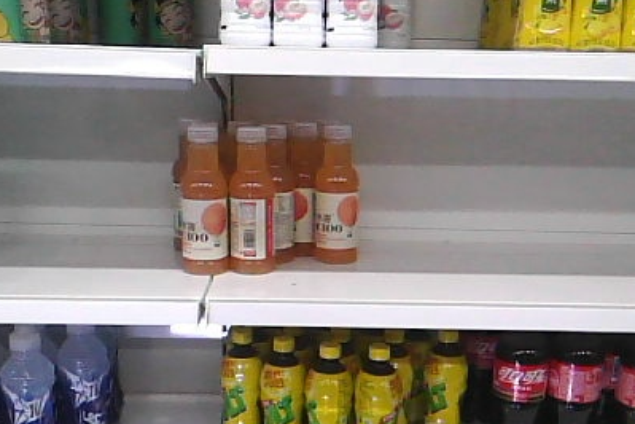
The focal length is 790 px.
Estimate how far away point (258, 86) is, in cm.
123.1
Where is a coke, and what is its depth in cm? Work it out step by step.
Location: (521, 354)
Endpoints: (494, 395), (544, 399)
Span in pixels = √((544 - 494)² + (399 - 395)²) = 50 px
Actual span ≈ 7.1 cm
Depth = focal length · actual span / span in pixels = 790 · 7.1 / 50 = 112.2 cm
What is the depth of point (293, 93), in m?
1.235
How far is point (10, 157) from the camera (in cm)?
125.0
